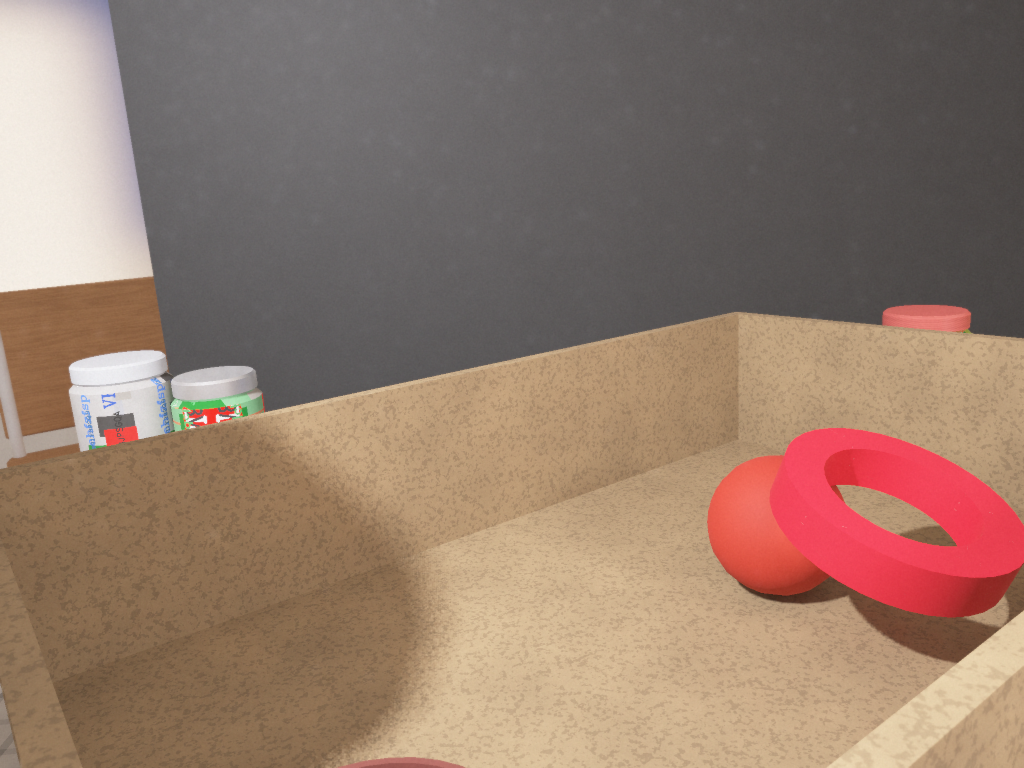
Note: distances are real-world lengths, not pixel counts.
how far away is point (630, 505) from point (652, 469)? 8.2 cm
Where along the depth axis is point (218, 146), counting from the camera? 86.7 cm
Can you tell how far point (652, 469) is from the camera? 68.8 cm
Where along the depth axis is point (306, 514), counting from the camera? 50.2 cm
